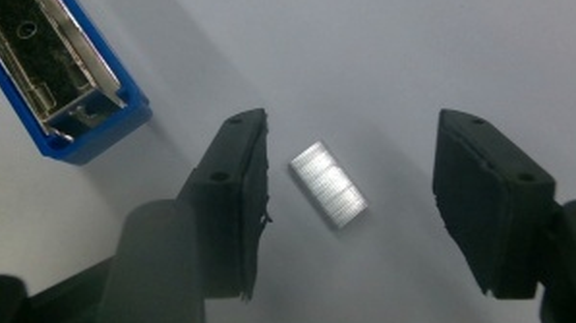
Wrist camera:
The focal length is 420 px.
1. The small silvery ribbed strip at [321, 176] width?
11 millimetres or so.
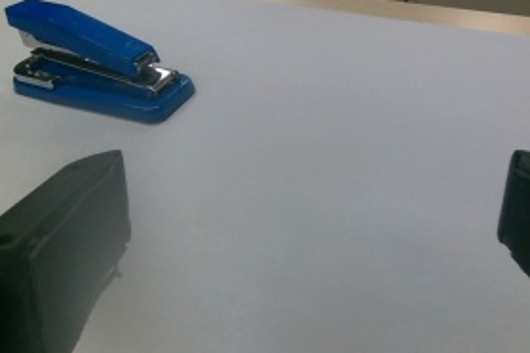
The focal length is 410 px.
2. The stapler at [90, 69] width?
56 millimetres or so.
